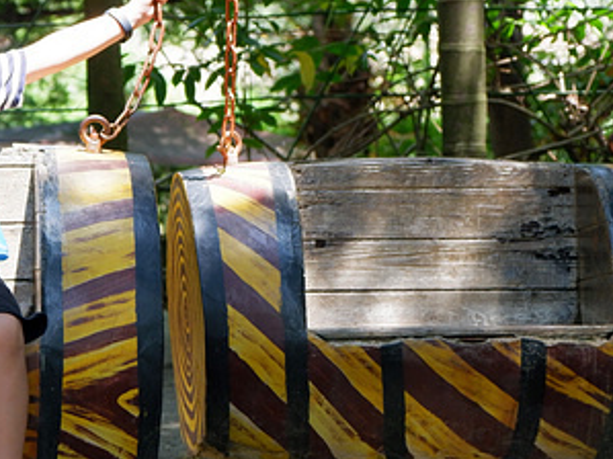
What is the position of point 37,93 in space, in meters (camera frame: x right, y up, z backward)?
(-3.24, 1.64, -19.44)

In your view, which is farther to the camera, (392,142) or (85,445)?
(392,142)

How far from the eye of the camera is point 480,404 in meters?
3.48

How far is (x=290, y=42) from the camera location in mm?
7244

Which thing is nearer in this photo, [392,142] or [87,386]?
[87,386]

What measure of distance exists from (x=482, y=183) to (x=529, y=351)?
0.73m

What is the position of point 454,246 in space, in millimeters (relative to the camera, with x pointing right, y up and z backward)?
(361, -41, -4104)

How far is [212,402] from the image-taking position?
3.39m

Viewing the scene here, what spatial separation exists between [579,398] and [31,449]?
115 cm

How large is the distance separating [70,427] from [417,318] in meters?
1.23

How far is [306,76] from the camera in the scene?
672cm

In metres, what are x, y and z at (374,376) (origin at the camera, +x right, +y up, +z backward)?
(0.14, -0.30, -3.43)

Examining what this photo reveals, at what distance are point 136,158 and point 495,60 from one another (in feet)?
15.1

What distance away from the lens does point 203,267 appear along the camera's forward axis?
3.36 metres

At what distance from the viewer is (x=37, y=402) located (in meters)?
3.12

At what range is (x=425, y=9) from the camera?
277 inches

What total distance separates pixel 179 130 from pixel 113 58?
10.5 m

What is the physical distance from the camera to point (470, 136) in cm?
557

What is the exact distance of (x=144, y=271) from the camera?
10.4 ft

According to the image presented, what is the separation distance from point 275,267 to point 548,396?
2.07 ft
